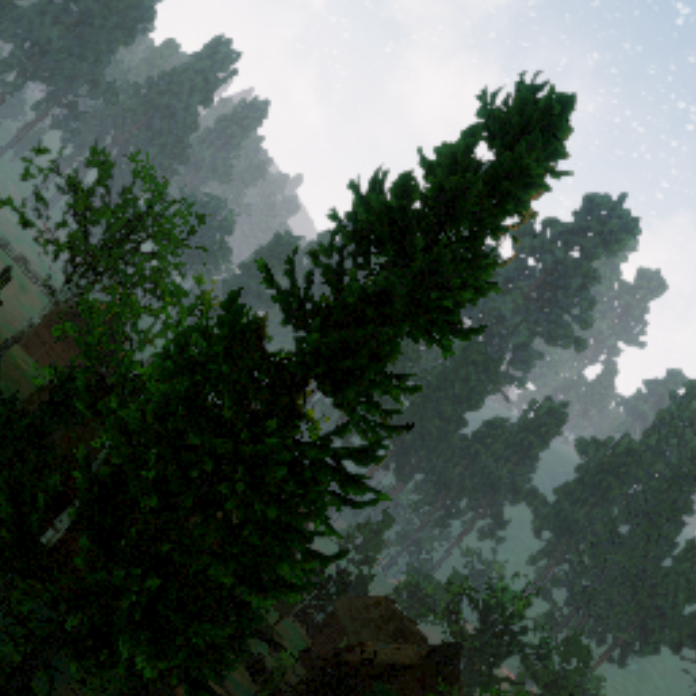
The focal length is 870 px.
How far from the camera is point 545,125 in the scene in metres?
21.5

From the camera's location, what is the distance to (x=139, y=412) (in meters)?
19.8

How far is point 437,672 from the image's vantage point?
47821 mm

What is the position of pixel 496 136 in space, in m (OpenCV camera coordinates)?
(3.69, -5.49, 21.98)

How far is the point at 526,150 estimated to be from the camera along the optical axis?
21124 mm

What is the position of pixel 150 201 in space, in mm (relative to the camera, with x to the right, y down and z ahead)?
(-12871, -9649, 54106)

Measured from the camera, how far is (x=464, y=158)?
21.3m

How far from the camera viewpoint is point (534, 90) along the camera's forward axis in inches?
855

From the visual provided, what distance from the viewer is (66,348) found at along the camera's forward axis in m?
73.4

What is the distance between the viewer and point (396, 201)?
2045 cm

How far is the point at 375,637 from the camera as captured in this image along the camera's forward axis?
2425 inches
